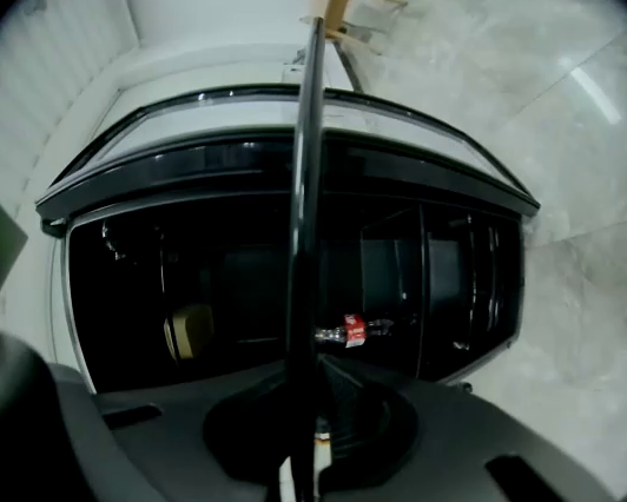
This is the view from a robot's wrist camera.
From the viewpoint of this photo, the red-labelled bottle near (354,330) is 0.301 m away.
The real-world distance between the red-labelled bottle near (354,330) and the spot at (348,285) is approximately 0.231 m.
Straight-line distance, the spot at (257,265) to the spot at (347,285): 0.273 m.
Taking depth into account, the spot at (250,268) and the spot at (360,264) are 0.329 m apart.
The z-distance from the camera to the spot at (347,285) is 0.526 m.
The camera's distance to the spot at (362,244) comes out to 0.548 m.
